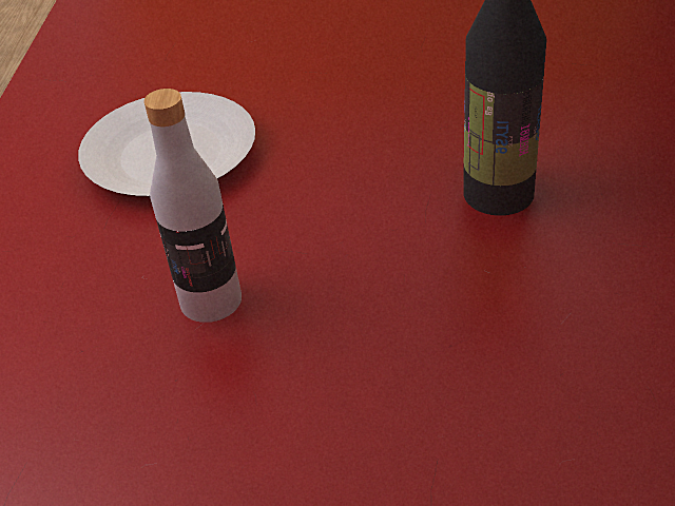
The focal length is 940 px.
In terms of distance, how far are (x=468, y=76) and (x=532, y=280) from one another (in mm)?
206

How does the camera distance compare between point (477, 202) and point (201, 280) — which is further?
point (477, 202)

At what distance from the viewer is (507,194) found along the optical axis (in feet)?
3.149

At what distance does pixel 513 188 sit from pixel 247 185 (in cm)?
29.6

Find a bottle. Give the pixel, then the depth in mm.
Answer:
(190, 215), 810 mm

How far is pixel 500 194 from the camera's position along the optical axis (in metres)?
0.960

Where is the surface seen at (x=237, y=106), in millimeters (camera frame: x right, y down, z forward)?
(-119, -174, 1129)

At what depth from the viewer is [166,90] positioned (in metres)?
0.774

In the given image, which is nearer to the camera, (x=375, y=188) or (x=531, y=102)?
(x=531, y=102)

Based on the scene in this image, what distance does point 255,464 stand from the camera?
2.539ft

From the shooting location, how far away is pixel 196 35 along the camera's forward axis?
1.308 metres

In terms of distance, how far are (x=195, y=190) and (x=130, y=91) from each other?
1.514 feet

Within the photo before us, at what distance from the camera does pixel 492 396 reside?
805 mm

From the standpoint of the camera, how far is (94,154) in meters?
1.089

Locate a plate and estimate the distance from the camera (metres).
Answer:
(131,148), 1.113 metres

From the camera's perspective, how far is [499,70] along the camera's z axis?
862 millimetres

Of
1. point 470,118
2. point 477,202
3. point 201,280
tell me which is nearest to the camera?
point 201,280

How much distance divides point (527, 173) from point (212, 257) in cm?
33.4

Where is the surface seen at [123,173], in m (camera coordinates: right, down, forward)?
(-0.241, -0.090, 1.075)
